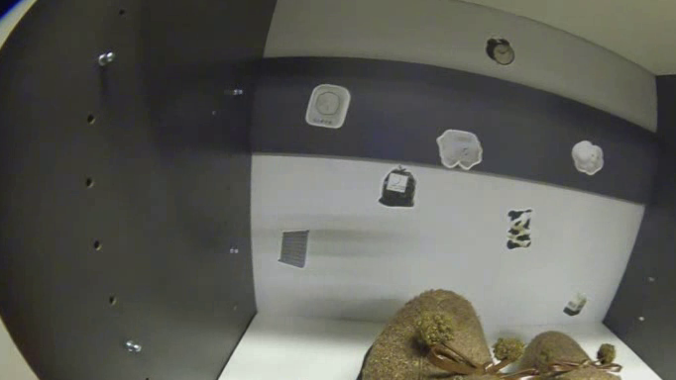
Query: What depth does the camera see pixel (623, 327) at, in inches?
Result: About 10.7 in.
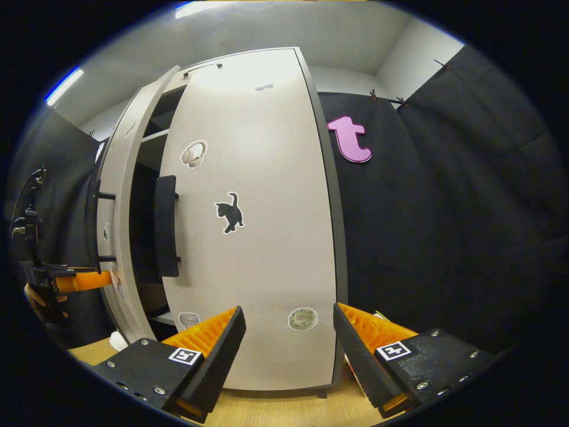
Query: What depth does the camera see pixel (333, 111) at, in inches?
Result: About 33.0 in.
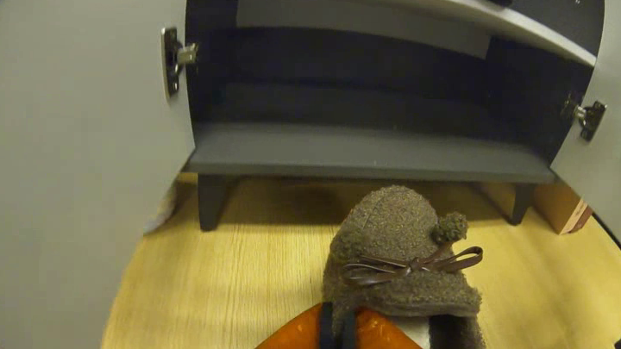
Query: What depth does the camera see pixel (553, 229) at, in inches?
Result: About 19.2 in.
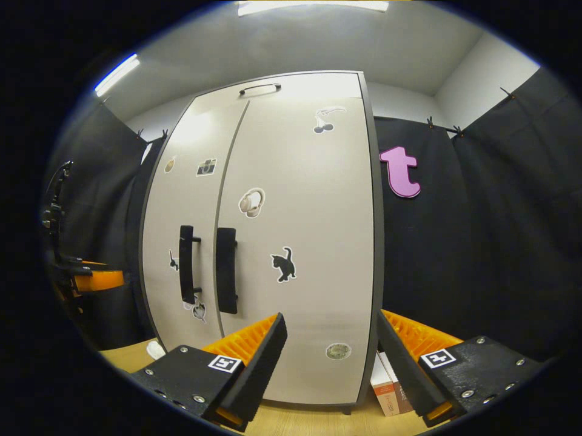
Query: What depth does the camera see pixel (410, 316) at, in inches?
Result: About 23.3 in.
